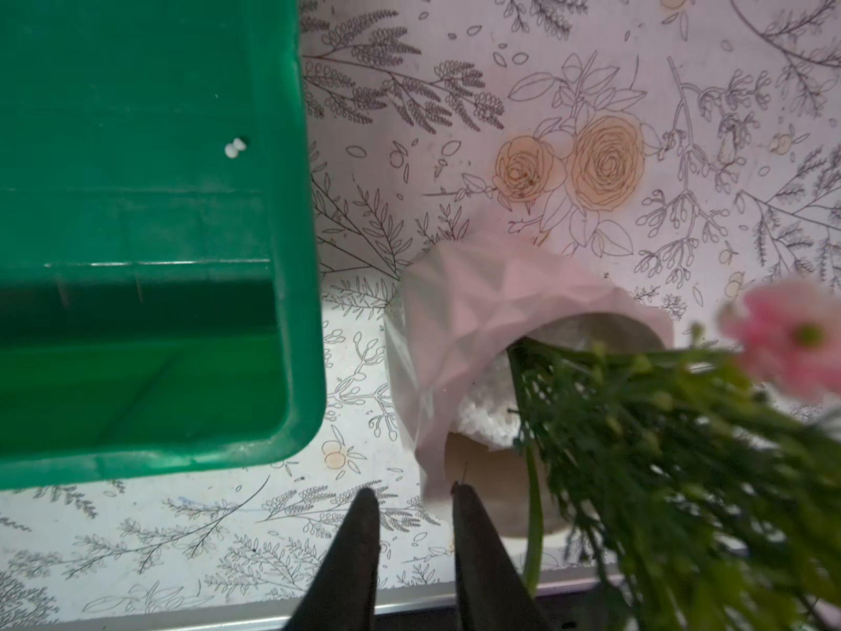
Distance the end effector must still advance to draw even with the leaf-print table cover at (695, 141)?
12.3cm
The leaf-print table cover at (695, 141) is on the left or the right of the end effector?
right
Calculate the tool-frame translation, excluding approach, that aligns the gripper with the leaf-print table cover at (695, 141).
13.3cm to the right; 8.0cm up
